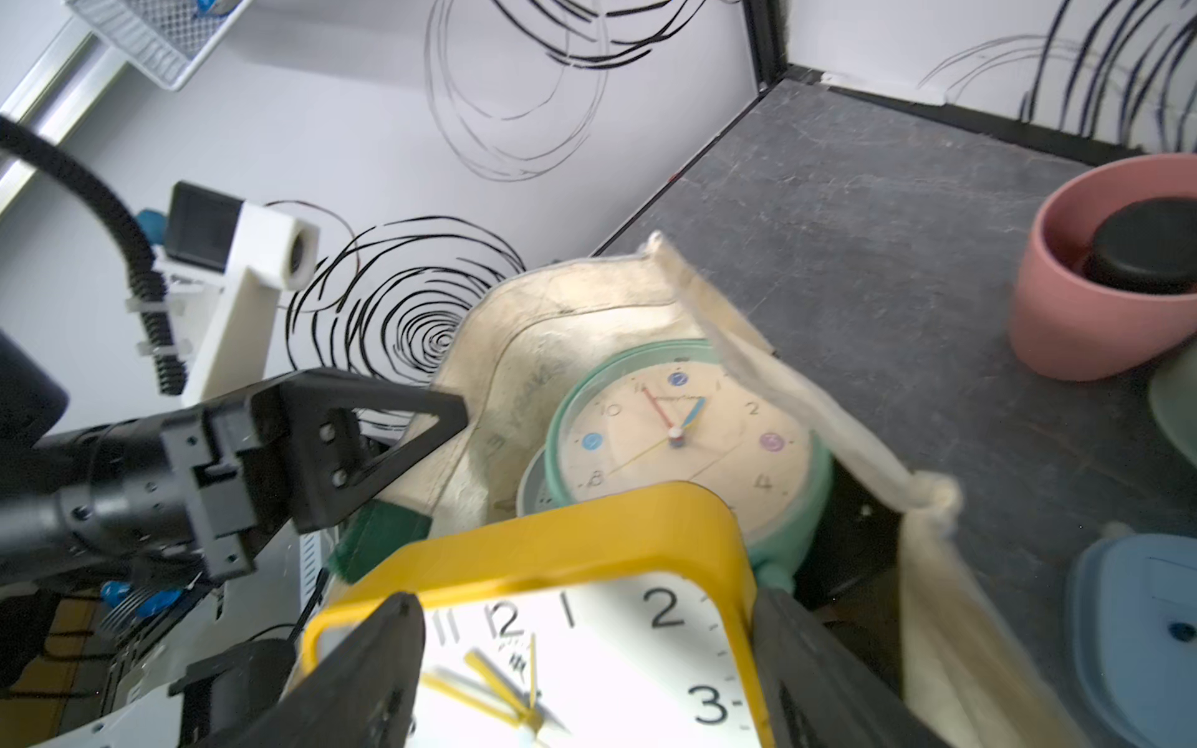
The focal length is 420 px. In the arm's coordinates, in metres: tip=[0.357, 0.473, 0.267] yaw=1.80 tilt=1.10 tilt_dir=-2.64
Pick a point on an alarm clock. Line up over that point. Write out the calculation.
Alarm clock: at (654, 419)
Spot straight below the gripper: (760, 646)
Offset right in the picture: about -0.004 m
Offset up in the picture: about 0.079 m
Picture right, in the arm's axes = (cos(yaw), sin(yaw)) = (cos(1.80), sin(1.80)) = (-0.227, 0.974)
Picture up, in the arm's axes = (-sin(yaw), cos(yaw)) = (-0.974, -0.227)
Move = offset right * picture right + offset up * picture up = -0.004 * (-0.227, 0.974) + 0.079 * (-0.974, -0.227) = (-0.076, -0.022) m
New position = tip + move = (0.357, 0.473) + (-0.076, -0.022) = (0.281, 0.451) m
Length of the move = sqrt((-0.076)^2 + (-0.022)^2) = 0.079 m
Lined up before the move (within 0.02 m)? 0.079 >= 0.02, so no
